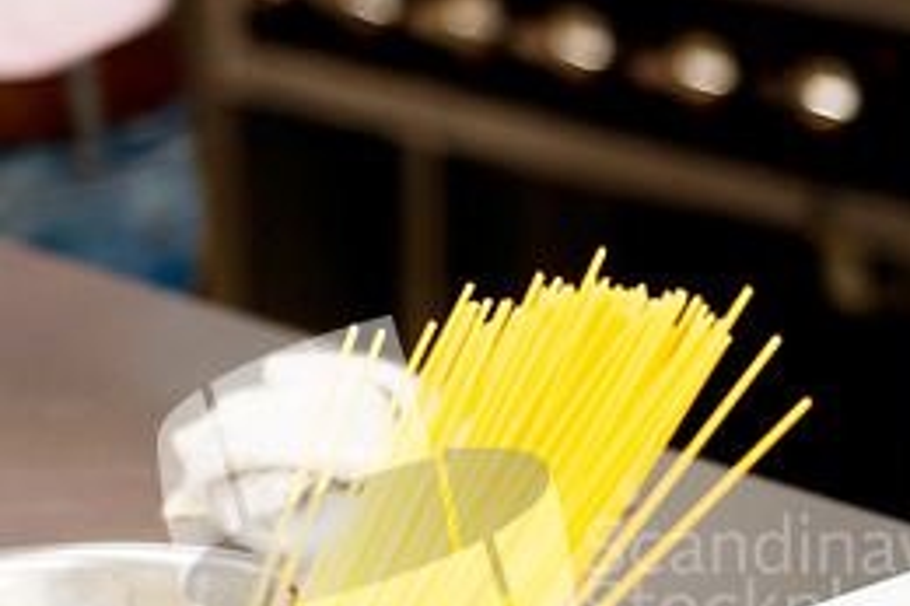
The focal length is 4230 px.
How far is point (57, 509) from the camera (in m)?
1.782
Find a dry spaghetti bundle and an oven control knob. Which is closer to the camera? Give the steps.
Dry spaghetti bundle: at (446, 576), depth ≈ 131.8 cm
Oven control knob: at (687, 68), depth ≈ 309.8 cm
Comparison: 131.8 < 309.8
Answer: dry spaghetti bundle
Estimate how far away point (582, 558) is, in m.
1.339
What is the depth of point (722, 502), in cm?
180.3
